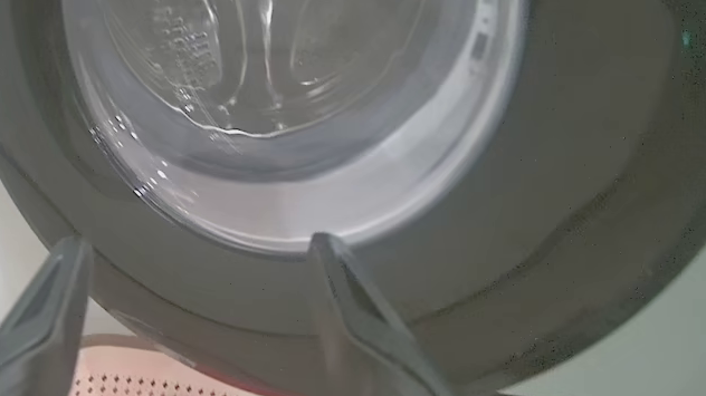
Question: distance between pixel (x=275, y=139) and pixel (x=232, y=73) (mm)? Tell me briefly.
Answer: ~75 millimeters

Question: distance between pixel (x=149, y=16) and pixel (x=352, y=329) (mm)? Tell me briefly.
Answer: ~446 millimeters

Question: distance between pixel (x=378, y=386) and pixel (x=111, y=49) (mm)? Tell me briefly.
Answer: ~455 millimeters

